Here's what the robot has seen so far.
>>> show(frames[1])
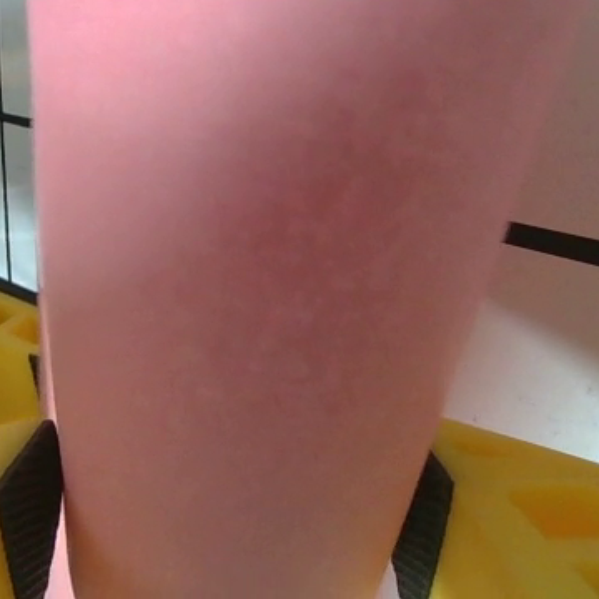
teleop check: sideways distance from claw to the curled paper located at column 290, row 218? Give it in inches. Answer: right 0.2
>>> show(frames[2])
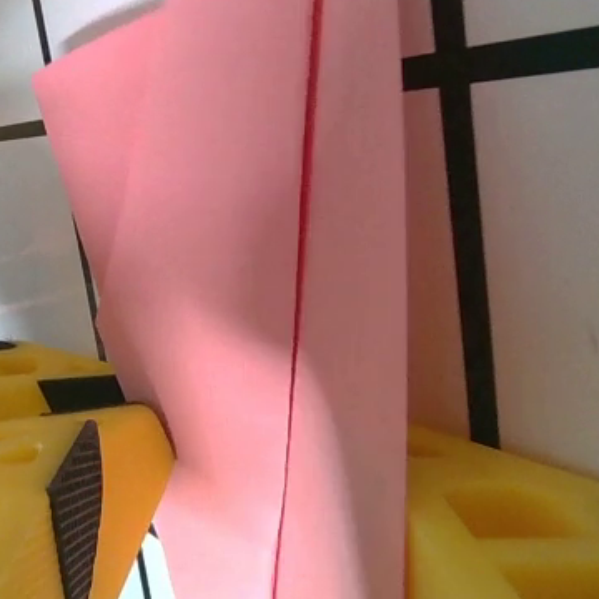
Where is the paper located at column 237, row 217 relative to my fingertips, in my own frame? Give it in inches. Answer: right 0.1, then up 1.1, then forward 0.8
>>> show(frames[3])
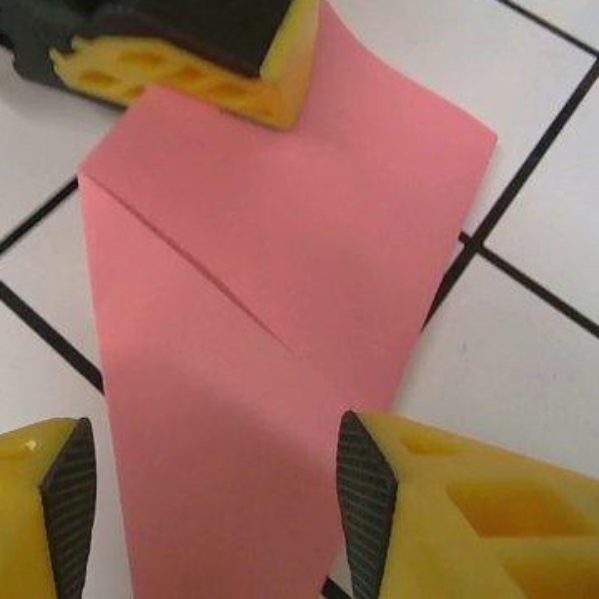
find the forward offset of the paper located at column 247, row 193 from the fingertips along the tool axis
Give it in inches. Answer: 3.8
